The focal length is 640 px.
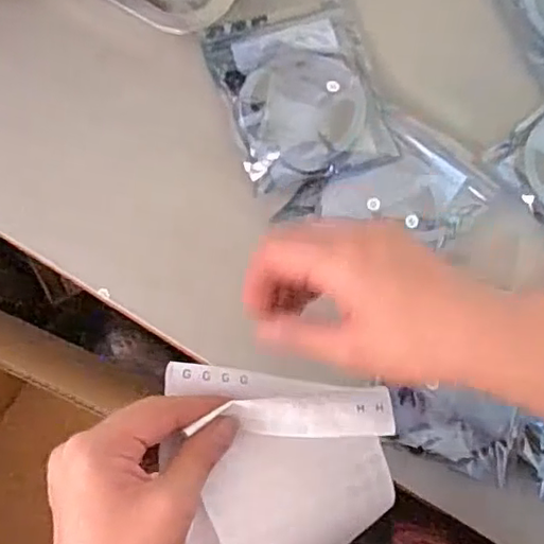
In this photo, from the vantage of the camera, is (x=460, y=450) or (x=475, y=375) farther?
(x=460, y=450)

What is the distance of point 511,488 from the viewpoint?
0.471m

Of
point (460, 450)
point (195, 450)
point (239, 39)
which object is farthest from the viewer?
point (239, 39)

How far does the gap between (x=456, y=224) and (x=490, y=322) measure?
0.783 feet

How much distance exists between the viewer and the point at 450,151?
53.4 cm

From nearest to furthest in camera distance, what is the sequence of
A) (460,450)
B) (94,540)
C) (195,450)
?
(94,540), (195,450), (460,450)

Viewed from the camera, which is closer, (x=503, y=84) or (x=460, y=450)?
(x=460, y=450)

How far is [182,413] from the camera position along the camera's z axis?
1.105 ft

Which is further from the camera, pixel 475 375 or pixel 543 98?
pixel 543 98

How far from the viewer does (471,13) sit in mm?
585

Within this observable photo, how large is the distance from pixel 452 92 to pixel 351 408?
33.0 centimetres

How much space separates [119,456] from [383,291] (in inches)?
5.79

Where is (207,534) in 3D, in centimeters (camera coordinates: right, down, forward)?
(-3.6, 14.7, 34.0)

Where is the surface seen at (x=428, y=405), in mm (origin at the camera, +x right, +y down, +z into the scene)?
(120, 103, 477)

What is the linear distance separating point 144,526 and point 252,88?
368 millimetres

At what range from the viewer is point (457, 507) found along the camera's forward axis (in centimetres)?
46.8

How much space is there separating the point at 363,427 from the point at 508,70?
363mm

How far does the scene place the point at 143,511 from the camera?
28.5 centimetres

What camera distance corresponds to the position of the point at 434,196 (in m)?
0.524

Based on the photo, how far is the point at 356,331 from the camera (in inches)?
11.90

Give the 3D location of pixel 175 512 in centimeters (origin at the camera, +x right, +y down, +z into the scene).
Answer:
(-4.6, 11.6, 29.4)

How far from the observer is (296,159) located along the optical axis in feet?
1.713

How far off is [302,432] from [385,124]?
0.287m
